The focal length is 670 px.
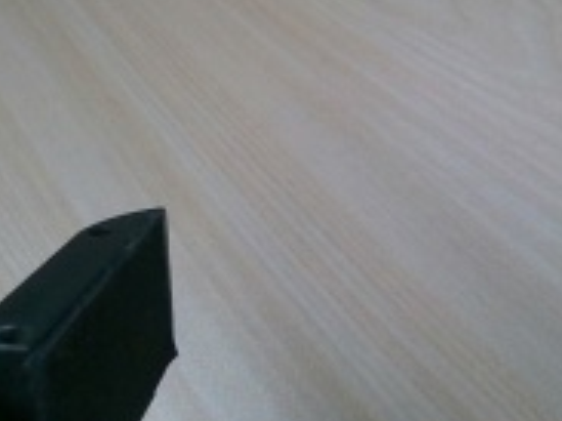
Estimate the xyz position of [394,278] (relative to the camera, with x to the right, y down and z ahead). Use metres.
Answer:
(0.028, 0.017, 0.163)

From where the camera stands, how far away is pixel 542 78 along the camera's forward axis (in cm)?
18.5

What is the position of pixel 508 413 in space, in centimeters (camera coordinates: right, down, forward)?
(4.9, 4.3, 13.9)

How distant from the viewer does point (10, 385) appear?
0.07m

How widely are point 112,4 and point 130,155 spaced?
75mm

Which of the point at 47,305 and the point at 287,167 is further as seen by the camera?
the point at 287,167

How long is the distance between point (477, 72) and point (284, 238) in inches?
2.99

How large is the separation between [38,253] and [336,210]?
0.08m

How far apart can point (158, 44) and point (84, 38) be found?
0.03 meters

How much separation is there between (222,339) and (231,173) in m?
0.05

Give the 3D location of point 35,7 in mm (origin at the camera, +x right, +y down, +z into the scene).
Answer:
(-91, -76, 259)

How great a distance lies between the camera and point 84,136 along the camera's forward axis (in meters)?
0.21

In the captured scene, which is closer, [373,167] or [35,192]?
[373,167]

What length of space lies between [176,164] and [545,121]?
0.347 ft

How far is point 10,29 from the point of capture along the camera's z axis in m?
0.25

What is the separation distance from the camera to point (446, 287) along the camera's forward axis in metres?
0.16

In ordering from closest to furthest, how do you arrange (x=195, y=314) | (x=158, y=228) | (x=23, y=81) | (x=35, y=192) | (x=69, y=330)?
(x=69, y=330), (x=158, y=228), (x=195, y=314), (x=35, y=192), (x=23, y=81)

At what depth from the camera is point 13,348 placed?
6.5cm

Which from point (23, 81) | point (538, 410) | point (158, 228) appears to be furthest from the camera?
point (23, 81)

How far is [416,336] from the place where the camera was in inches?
6.05

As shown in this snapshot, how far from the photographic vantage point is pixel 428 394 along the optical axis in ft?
0.48

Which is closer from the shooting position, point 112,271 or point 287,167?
point 112,271

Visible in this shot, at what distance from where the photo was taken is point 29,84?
0.769 feet
